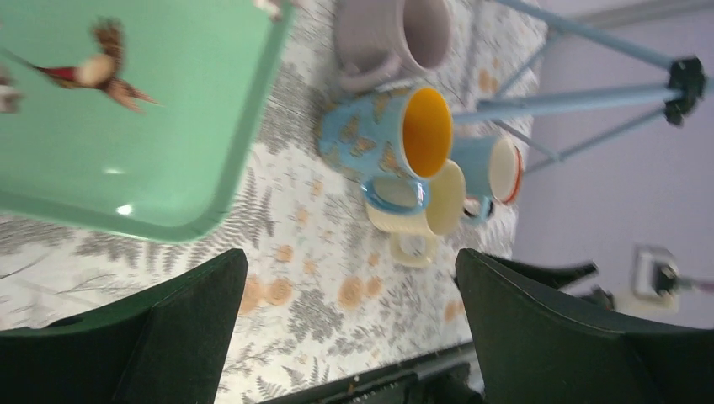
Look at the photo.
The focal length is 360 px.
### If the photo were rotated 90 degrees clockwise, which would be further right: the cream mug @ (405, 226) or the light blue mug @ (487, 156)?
the light blue mug

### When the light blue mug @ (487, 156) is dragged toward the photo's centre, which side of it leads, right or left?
left

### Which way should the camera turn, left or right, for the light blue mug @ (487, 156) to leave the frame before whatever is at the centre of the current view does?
left

